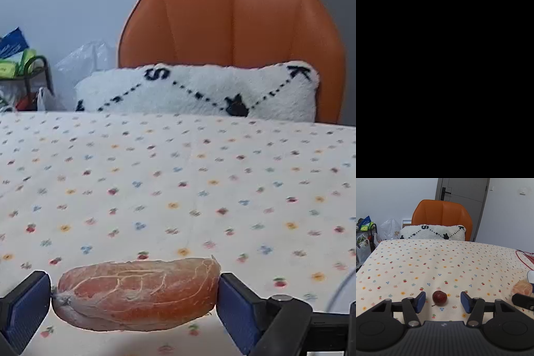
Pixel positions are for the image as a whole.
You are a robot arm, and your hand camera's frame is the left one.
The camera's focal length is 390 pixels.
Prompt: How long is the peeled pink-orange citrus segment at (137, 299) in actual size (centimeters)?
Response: About 5.6 centimeters

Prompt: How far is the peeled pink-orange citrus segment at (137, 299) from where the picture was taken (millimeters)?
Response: About 123 millimeters

